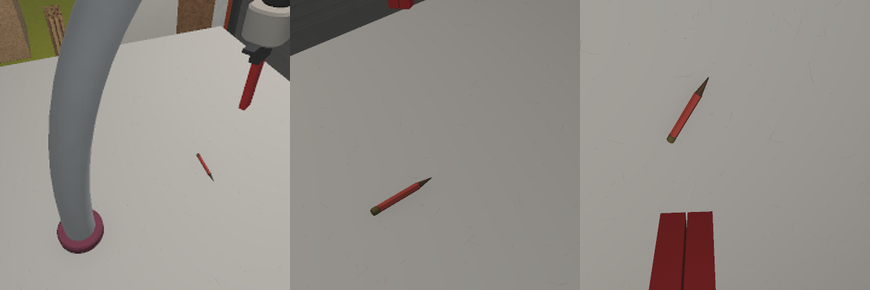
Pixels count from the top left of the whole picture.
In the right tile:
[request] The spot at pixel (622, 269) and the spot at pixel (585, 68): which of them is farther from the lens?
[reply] the spot at pixel (622, 269)
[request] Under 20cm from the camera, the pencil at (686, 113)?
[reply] no
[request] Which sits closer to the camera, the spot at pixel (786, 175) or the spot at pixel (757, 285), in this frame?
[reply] the spot at pixel (786, 175)
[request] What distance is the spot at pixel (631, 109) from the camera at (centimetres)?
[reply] 34.4cm
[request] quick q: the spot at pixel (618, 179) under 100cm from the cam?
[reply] yes
